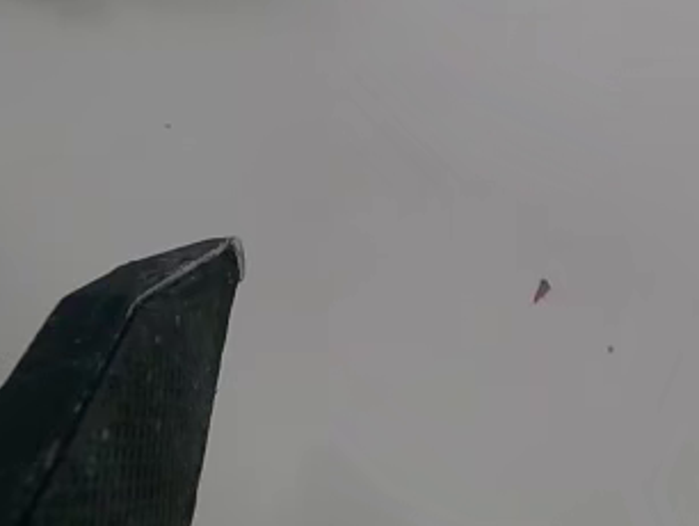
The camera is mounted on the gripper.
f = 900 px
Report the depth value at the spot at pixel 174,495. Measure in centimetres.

~8.6 centimetres.

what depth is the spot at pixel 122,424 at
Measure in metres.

~0.074 metres.

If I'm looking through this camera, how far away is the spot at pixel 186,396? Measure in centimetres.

~8.8 centimetres.

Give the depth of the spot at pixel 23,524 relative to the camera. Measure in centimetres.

~6.1 centimetres.

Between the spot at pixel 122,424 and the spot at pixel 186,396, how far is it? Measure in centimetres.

~1.4 centimetres.

